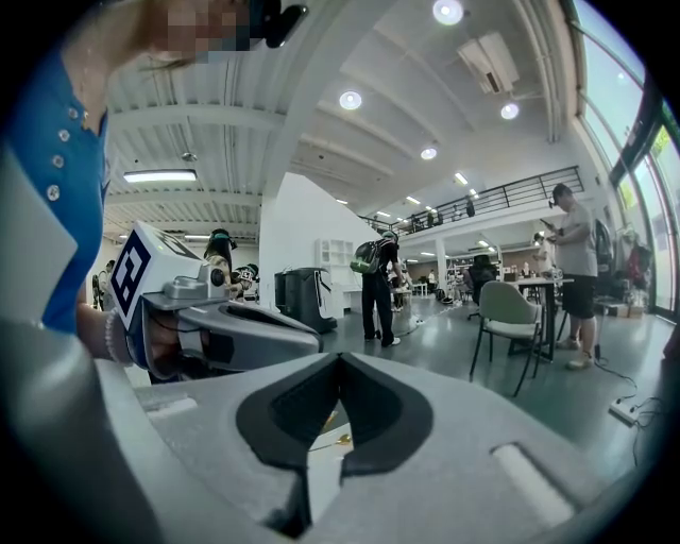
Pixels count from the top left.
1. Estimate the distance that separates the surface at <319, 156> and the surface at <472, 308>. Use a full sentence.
Going straight from the surface at <319, 156> to the surface at <472, 308> covers 7.03 m.
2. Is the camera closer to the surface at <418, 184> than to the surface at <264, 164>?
no
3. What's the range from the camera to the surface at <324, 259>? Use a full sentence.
The surface at <324, 259> appears at a camera distance of 3.78 m.
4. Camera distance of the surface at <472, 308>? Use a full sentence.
The image puts the surface at <472, 308> at a depth of 3.31 m.
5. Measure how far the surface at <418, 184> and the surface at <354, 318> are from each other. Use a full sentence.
The segment joining the surface at <418, 184> and the surface at <354, 318> has a length of 5.80 m.
